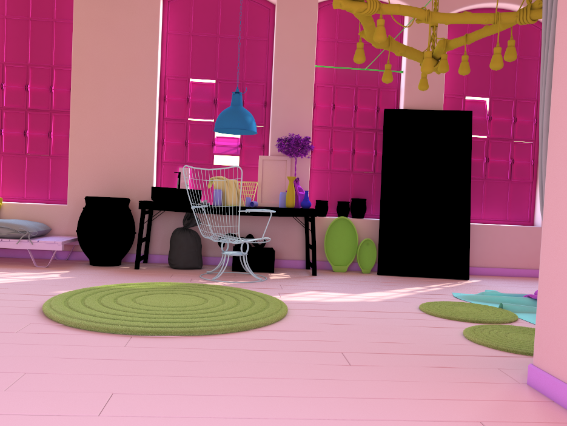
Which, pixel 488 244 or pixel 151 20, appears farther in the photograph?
pixel 488 244

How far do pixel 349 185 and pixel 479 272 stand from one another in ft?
7.08

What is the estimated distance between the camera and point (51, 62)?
279 inches

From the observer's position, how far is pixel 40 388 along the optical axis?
2415mm

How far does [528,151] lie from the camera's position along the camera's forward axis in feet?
25.3

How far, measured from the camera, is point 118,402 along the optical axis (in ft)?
7.52

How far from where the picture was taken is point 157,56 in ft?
22.9

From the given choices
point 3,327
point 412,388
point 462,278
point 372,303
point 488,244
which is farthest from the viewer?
point 488,244

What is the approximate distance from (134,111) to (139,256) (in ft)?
6.36

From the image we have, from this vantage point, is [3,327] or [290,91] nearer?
[3,327]

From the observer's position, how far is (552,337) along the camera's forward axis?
104 inches

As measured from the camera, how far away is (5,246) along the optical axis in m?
6.10

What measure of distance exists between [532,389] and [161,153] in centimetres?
562

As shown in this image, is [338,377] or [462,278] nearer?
[338,377]

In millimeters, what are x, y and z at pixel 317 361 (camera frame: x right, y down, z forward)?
(193, 843, 3044)

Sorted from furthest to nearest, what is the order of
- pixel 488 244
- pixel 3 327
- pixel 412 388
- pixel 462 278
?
pixel 488 244 → pixel 462 278 → pixel 3 327 → pixel 412 388

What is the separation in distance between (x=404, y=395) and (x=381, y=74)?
5706 mm

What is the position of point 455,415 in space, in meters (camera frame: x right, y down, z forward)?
(0.75, 0.88, 2.33)

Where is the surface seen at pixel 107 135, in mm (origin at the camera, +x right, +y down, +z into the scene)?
(-2279, -1001, 6959)

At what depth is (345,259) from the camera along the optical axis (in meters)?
7.16

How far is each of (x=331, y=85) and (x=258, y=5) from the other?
57.5 inches

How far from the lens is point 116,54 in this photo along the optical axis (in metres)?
6.94

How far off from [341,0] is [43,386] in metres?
3.27
